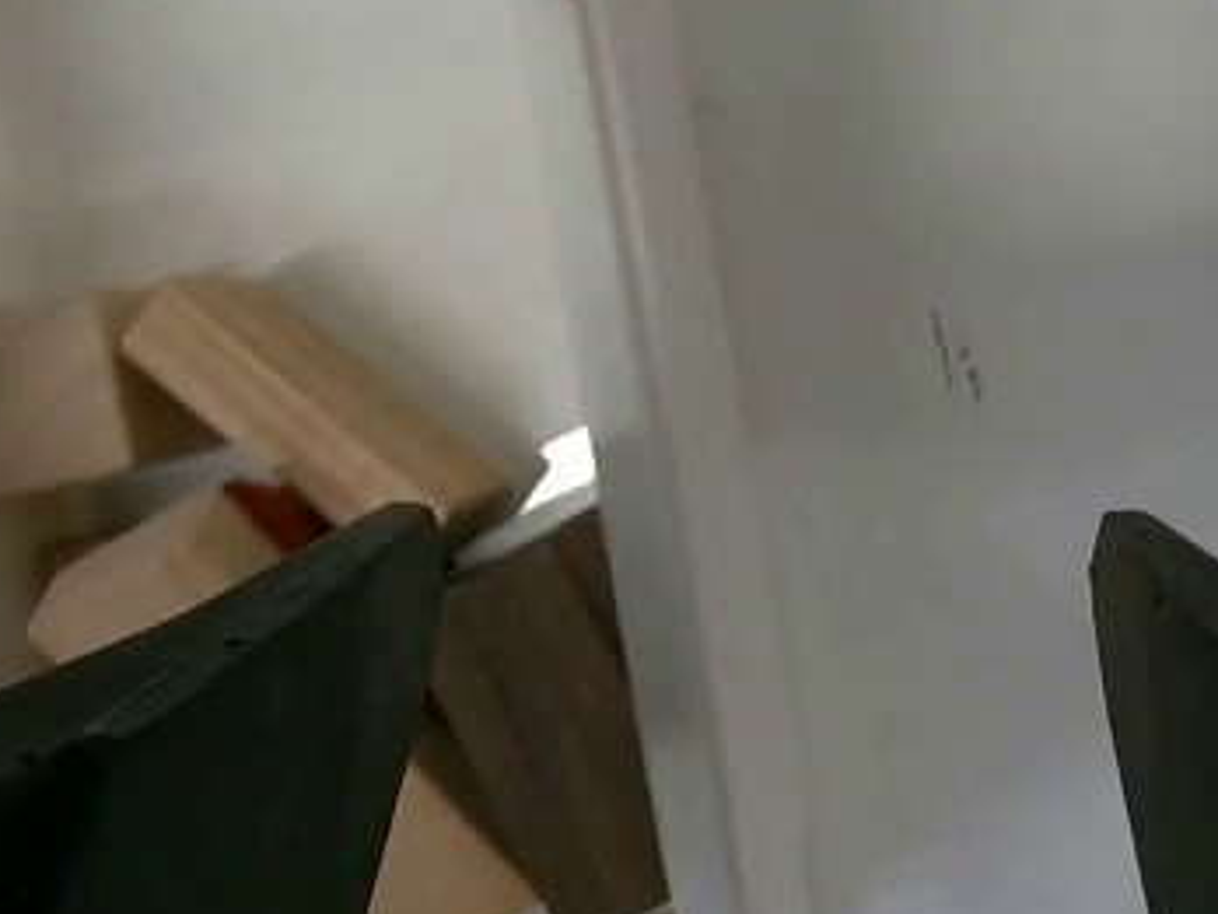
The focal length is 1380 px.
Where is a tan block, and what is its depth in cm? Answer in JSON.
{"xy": [50, 411], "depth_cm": 21.6}
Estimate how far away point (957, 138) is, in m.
0.233
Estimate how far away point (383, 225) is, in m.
0.243
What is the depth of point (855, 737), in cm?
24.0
